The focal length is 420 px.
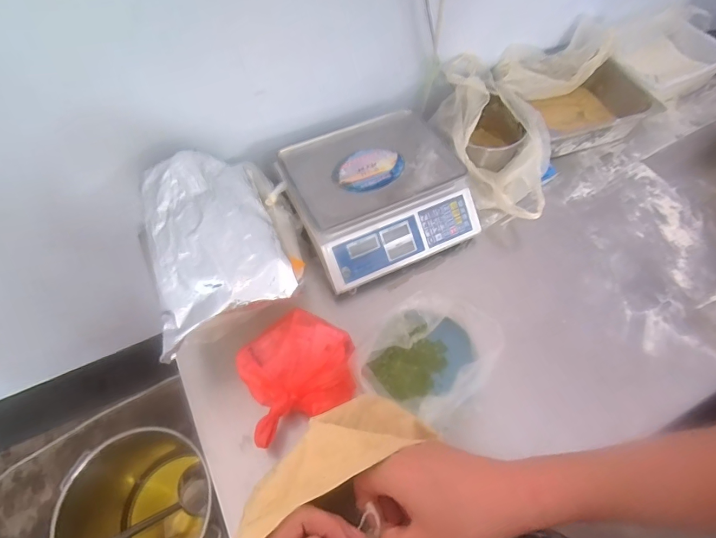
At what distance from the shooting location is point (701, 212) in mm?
930

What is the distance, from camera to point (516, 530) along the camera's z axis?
30.0cm

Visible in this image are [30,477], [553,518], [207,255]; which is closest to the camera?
[553,518]

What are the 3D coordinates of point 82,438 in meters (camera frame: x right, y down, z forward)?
(-0.939, 0.577, 1.427)

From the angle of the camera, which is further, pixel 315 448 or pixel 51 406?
pixel 51 406

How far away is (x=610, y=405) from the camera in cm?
72.2

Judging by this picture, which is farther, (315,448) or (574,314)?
(574,314)

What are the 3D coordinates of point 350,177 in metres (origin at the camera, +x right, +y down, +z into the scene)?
(-0.016, -0.182, 0.829)

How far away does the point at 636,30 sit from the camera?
49.25 inches

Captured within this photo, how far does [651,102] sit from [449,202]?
62.3 centimetres

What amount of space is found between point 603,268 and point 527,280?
0.512 ft

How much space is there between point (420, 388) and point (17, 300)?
4.123 feet

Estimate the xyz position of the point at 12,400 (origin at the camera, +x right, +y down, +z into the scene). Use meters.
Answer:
(-1.115, 0.423, 1.349)

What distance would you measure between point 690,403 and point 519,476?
61.2cm

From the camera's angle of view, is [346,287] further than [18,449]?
No

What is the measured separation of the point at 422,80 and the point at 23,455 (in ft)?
5.496

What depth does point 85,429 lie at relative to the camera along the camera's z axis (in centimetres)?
143.6

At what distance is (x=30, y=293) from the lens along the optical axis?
125.0cm

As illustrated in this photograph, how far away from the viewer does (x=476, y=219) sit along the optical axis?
0.869 meters

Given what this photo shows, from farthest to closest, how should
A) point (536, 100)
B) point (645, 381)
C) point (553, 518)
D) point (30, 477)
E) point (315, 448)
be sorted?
point (30, 477), point (536, 100), point (645, 381), point (315, 448), point (553, 518)

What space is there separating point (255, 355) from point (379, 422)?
0.340 meters

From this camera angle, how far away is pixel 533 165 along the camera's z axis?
0.880m

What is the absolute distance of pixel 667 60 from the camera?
3.929 ft
